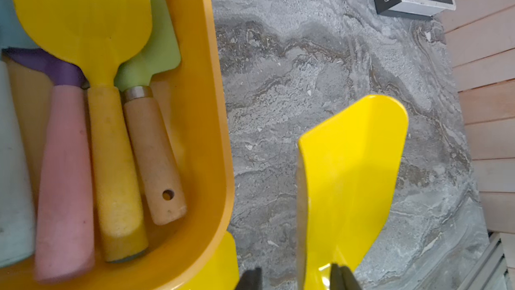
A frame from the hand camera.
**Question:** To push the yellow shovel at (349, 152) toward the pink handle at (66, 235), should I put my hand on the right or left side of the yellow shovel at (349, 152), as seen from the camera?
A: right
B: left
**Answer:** A

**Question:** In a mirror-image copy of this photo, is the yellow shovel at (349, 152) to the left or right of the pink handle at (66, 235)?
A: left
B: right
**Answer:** A

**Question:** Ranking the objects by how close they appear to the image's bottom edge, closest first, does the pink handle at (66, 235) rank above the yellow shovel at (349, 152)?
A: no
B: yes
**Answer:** B

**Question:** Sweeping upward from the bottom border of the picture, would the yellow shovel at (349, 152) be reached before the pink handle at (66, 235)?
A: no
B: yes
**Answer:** A

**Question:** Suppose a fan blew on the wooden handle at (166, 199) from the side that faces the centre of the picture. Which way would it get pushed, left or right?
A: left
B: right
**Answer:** A

